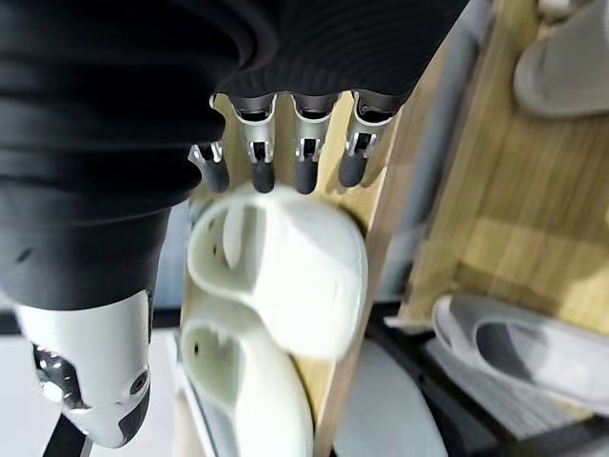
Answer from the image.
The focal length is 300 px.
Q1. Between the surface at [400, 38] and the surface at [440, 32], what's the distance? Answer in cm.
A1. Looks like 0.9 cm.

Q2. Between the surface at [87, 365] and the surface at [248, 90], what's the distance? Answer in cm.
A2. Looks like 7.8 cm.

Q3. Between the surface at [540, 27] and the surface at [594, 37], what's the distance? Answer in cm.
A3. Looks like 9.4 cm.

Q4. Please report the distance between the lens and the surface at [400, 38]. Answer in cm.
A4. Around 6.6 cm.

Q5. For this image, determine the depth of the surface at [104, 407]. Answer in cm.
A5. It's roughly 7.6 cm from the lens.

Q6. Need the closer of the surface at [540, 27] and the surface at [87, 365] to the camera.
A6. The nearer one is the surface at [87, 365].

